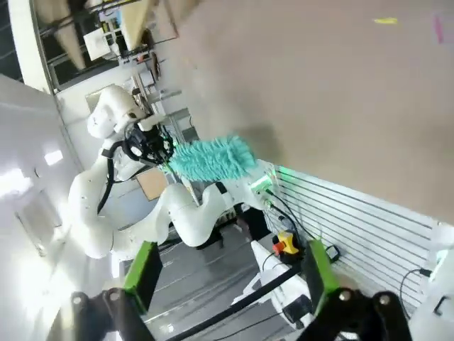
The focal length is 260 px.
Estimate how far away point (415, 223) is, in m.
0.422
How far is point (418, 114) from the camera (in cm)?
22.3
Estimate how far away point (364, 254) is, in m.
0.624
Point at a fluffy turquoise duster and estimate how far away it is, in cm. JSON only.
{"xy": [223, 158], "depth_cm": 54.6}
